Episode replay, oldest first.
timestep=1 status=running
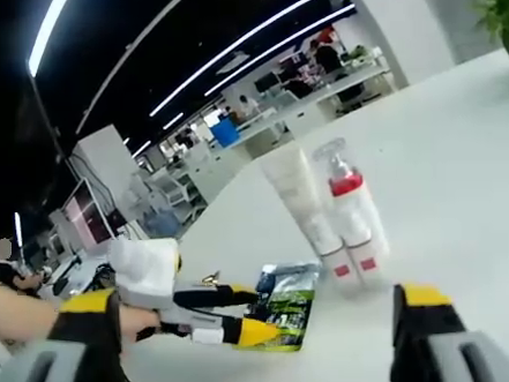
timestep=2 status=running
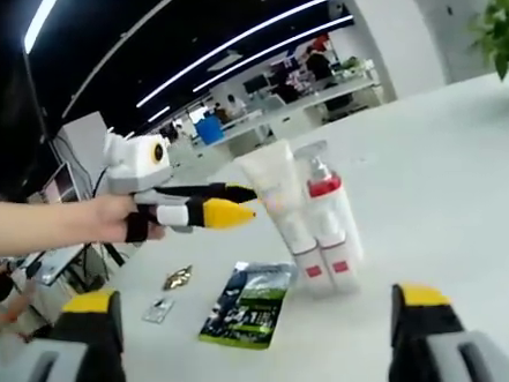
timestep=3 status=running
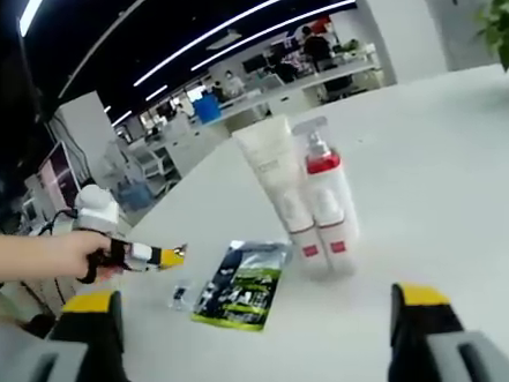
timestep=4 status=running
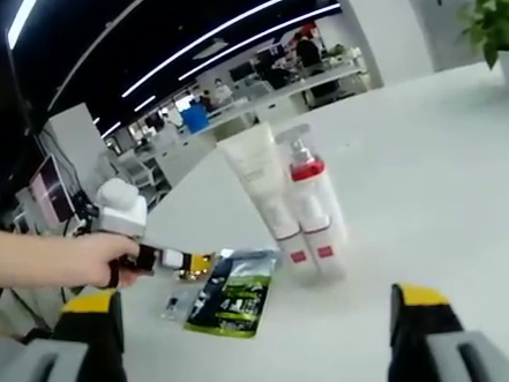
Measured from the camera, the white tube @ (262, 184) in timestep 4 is 0.8 feet away.
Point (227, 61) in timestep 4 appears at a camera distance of 17.0 feet.
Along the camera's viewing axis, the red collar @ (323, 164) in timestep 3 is 0.8 feet out.
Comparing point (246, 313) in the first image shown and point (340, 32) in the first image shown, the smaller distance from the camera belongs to point (246, 313) in the first image shown.
